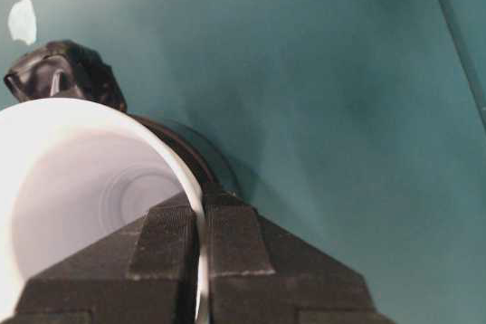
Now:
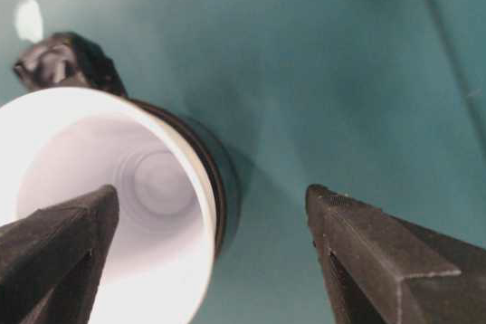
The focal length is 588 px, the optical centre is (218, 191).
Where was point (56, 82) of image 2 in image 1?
[50, 96]
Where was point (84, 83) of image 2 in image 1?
[80, 96]
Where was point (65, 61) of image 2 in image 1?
[60, 74]
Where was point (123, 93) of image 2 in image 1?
[121, 102]
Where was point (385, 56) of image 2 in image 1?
[396, 64]
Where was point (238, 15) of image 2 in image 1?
[243, 19]
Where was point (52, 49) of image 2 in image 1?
[46, 59]
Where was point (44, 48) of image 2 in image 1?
[38, 58]
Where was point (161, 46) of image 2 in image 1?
[161, 50]
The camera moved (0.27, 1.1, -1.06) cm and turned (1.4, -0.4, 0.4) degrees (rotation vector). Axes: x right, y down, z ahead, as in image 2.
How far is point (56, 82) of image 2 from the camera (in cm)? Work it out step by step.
In image 1: (50, 96)
Lens distortion: small
With the camera's turn undone = (50, 96) rotated by (-1.4, 0.4, -0.4) degrees = (54, 112)
Disparity in y = 112 - 82 = 30 px
Pixels from centre = 112 - 191 = -79 px
Depth = (focal length * move down - pixels from centre * move ahead) / disparity = (588 * 1.1 - (-79) * (-1.06)) / 30 = (646.8 - 83.74) / 30 = 563.06 / 30 = 18.8 cm
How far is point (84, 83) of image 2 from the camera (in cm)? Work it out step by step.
In image 1: (80, 96)
Lens distortion: small
With the camera's turn undone = (80, 96) rotated by (-1.4, 0.4, -0.4) degrees = (84, 112)
Disparity in y = 112 - 83 = 29 px
Pixels from centre = 112 - 191 = -79 px
Depth = (focal length * move down - pixels from centre * move ahead) / disparity = (588 * 1.1 - (-79) * (-1.06)) / 29 = (646.8 - 83.74) / 29 = 563.06 / 29 = 19.4 cm
